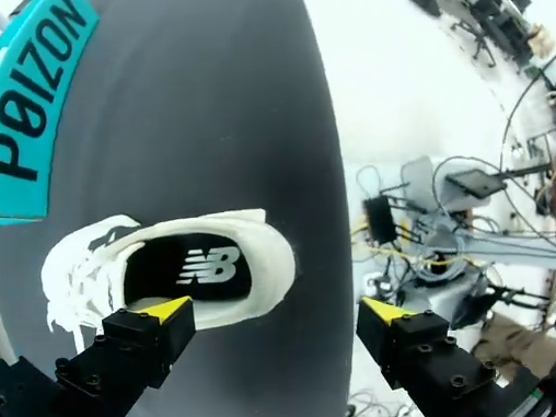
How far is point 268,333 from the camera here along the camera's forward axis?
22.0 centimetres

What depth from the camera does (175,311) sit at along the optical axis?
0.281ft

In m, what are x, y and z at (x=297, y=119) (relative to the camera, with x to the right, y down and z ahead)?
(0.021, -0.098, 0.242)

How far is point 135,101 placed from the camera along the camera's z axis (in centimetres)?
22.6

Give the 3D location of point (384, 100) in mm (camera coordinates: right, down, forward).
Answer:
(602, -616, 1106)

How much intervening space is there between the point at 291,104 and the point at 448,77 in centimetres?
186.9

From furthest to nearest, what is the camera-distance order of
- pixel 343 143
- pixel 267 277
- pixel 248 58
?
pixel 343 143, pixel 248 58, pixel 267 277

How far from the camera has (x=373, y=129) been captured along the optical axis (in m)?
1.068

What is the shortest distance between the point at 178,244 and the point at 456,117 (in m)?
1.814

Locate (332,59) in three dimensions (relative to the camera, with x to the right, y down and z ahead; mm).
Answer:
(310, -856, 1102)

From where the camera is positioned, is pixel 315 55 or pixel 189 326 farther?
pixel 315 55

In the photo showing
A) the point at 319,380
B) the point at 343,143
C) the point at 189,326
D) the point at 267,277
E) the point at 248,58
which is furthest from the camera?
the point at 343,143

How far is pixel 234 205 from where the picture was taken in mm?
228

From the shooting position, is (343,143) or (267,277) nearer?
(267,277)

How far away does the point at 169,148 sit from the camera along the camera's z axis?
0.226 m

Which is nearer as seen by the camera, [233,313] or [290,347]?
[233,313]

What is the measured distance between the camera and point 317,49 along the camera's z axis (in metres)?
0.254

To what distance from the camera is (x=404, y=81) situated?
1146 mm

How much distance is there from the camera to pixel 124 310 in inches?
2.79

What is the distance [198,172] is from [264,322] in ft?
0.559

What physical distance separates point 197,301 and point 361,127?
1.122m

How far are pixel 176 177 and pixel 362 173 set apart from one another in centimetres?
86.4

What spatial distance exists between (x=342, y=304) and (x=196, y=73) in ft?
1.044
